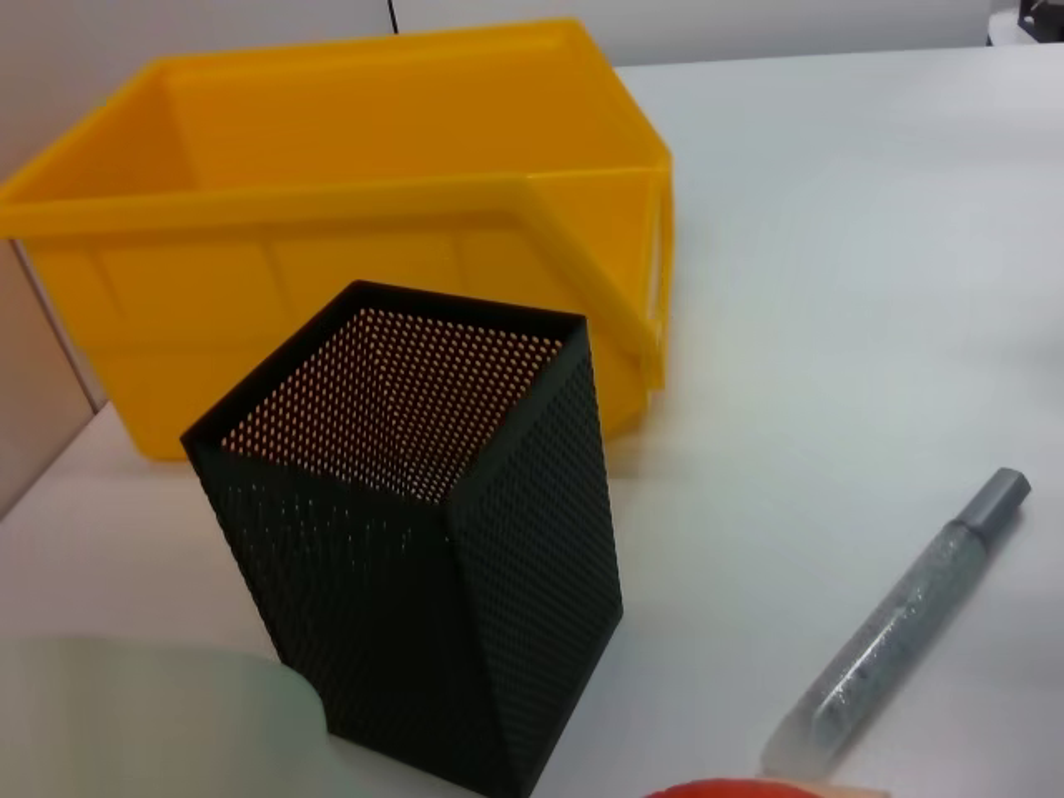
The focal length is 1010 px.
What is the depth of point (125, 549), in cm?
37.0
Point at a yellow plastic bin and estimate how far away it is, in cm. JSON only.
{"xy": [135, 225], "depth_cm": 32.2}
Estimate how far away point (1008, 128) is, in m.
0.531
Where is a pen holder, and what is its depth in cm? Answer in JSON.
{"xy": [401, 472], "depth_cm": 29.7}
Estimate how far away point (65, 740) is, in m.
0.257
